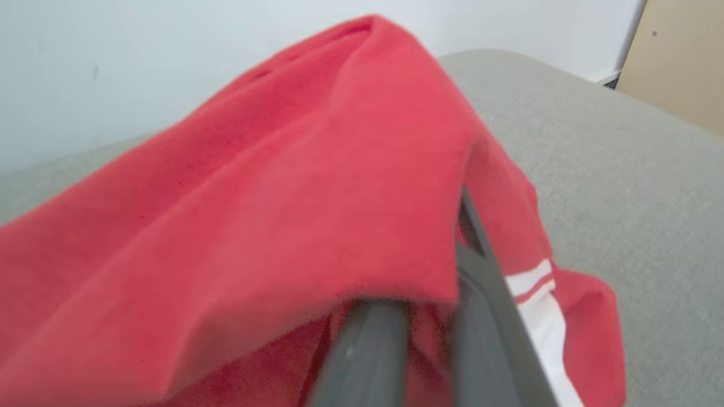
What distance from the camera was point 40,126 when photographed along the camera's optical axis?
447 millimetres

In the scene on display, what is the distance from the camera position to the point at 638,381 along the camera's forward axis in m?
0.21

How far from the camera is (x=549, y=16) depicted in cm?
85.0

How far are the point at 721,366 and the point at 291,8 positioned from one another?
544 mm

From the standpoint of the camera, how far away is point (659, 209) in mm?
323

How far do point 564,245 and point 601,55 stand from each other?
1049 mm

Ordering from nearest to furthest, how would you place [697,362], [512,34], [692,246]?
[697,362]
[692,246]
[512,34]

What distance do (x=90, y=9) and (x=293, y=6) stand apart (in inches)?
8.33

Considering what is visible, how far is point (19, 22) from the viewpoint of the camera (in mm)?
397

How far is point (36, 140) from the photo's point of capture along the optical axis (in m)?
0.45

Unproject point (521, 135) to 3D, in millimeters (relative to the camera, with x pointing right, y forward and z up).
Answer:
(159, 413, 68)

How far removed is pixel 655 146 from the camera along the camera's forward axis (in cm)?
40.9

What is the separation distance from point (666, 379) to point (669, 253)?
0.11 m

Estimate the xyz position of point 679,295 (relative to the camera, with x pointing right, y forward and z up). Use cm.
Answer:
(20.4, 25.4, -6.1)

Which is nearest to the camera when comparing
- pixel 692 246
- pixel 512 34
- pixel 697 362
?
pixel 697 362

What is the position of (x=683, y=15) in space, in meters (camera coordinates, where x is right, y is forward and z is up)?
(0.817, 0.961, 0.480)

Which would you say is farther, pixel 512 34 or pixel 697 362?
pixel 512 34

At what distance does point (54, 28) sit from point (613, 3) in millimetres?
1128

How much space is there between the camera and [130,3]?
1.438ft

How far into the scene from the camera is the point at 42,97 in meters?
0.44

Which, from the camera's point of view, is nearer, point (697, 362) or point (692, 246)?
point (697, 362)

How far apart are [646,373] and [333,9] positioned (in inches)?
21.02
